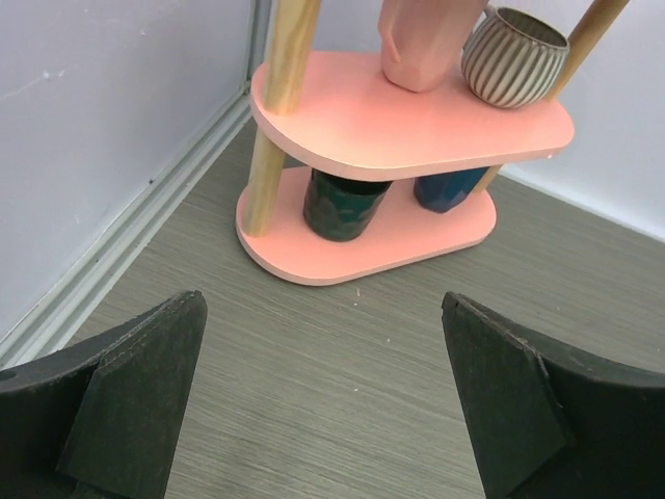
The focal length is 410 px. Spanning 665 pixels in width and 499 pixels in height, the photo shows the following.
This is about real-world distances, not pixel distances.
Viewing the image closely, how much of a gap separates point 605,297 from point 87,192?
0.697 m

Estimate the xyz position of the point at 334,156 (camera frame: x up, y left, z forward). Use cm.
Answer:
(7.5, 0.0, 32.3)

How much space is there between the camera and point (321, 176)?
42.7 cm

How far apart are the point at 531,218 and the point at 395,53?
413 mm

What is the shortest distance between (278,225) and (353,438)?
0.244 metres

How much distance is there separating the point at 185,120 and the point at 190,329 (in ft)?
1.663

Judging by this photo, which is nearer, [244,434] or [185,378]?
[185,378]

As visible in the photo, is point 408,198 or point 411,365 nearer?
point 411,365

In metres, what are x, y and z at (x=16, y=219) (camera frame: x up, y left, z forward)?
(0.028, 0.275, 0.350)

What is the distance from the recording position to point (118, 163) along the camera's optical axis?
46.2 cm

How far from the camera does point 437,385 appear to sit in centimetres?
43.8

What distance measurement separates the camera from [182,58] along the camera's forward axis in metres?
0.501

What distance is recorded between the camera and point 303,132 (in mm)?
331

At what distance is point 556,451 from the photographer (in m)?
0.077

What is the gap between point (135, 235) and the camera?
1.511 feet

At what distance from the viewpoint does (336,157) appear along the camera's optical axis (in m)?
0.323

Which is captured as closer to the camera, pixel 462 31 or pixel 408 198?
pixel 462 31
